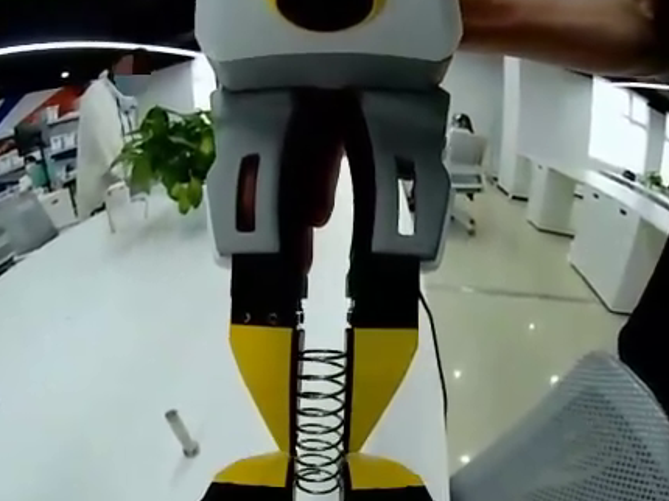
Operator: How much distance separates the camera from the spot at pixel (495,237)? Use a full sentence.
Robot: The spot at pixel (495,237) lies at roughly 294.7 centimeters from the camera.
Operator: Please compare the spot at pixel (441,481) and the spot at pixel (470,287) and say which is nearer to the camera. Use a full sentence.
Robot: Comparing the spot at pixel (441,481) and the spot at pixel (470,287), the smaller distance from the camera belongs to the spot at pixel (441,481).
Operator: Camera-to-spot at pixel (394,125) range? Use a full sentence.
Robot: Along the camera's viewing axis, the spot at pixel (394,125) is 10.6 centimeters out.
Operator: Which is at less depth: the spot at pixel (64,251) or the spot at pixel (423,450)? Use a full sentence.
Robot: The spot at pixel (64,251) and the spot at pixel (423,450) differ in depth, and the closer of them is the spot at pixel (423,450).
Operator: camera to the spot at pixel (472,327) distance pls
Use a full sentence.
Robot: Looking through the camera, the spot at pixel (472,327) is about 170.2 centimeters away.
